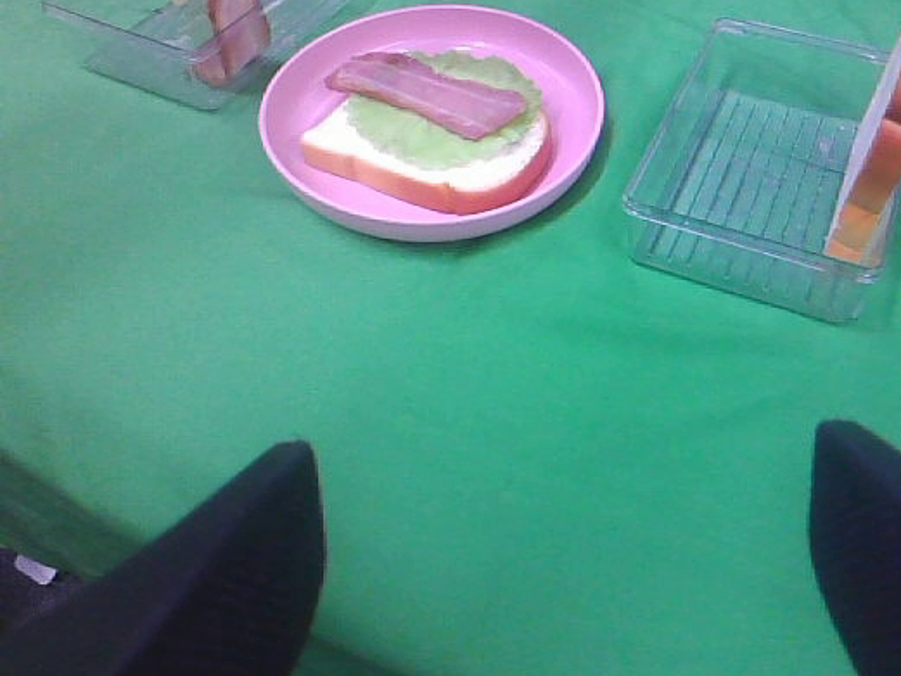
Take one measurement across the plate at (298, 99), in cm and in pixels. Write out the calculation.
Physical span ≈ 20.1 cm
Edge pixels: (260, 123), (600, 123)
Apparent span = 600 - 260 = 340 px
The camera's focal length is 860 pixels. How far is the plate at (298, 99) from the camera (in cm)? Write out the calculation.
Depth = focal length · physical span / apparent span = 860 · 20.1 / 340 = 50.8 cm
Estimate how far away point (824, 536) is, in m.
0.12
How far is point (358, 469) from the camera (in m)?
0.39
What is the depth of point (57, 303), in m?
0.46
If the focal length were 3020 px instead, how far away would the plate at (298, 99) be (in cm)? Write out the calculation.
Depth = focal length · physical span / apparent span = 3020 · 20.1 / 340 = 178.5 cm
